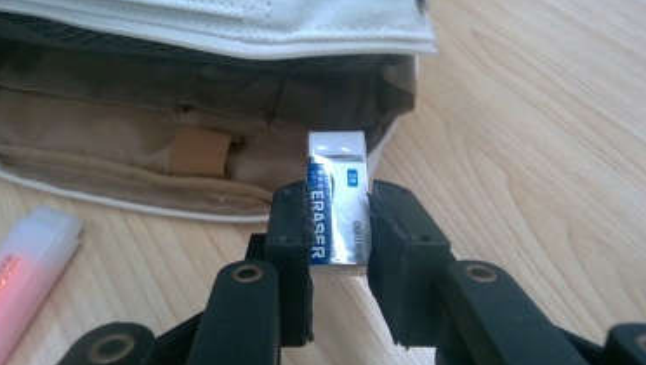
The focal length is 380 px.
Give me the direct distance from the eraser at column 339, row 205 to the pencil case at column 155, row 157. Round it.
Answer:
Straight-line distance, the eraser at column 339, row 205 to the pencil case at column 155, row 157: 11 cm.
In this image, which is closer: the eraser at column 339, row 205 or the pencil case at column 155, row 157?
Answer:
Of the two, the eraser at column 339, row 205 and the pencil case at column 155, row 157, the one nearest the camera is the eraser.
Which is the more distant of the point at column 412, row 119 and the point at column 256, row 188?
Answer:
Given the point at column 412, row 119 and the point at column 256, row 188, the farther one from the lens is the point at column 412, row 119.
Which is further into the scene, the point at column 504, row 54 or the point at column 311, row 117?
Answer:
Between the point at column 504, row 54 and the point at column 311, row 117, the one lying at greater depth is the point at column 504, row 54.
